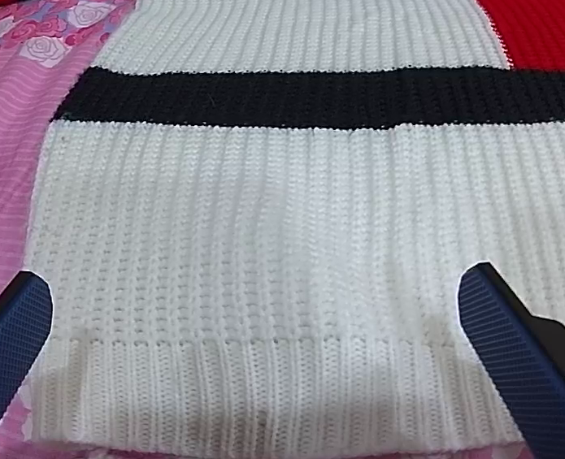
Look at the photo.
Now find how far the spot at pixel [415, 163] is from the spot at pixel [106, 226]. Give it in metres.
The spot at pixel [106, 226] and the spot at pixel [415, 163] sit about 0.109 meters from each other.
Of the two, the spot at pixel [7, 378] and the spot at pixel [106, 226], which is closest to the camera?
Measured from the camera, the closer of the spot at pixel [7, 378] and the spot at pixel [106, 226] is the spot at pixel [7, 378].
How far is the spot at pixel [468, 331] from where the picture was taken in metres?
The camera sees the spot at pixel [468, 331] at a depth of 0.108 meters.
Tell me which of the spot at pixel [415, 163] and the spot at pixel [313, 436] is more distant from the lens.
Depth comparison of the spot at pixel [415, 163] and the spot at pixel [313, 436]: the farther is the spot at pixel [415, 163].
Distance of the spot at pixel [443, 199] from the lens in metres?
Relative to the camera, the spot at pixel [443, 199] sits at a depth of 0.161 meters.
